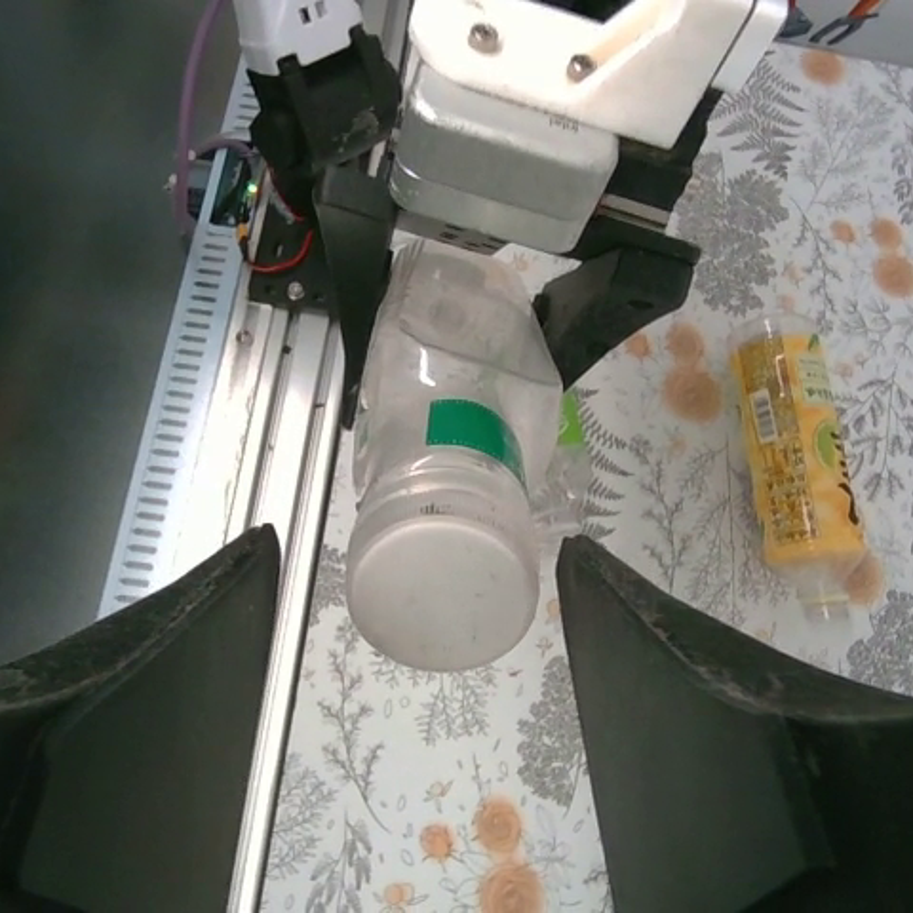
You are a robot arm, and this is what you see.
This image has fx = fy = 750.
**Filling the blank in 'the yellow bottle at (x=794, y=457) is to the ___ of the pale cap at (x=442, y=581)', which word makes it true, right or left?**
right

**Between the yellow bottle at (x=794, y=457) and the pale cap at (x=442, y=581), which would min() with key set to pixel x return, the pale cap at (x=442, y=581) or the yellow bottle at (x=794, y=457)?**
the pale cap

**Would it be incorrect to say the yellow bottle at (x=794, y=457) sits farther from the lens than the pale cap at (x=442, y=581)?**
no

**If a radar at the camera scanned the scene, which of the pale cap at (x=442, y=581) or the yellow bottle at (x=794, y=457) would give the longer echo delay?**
the yellow bottle

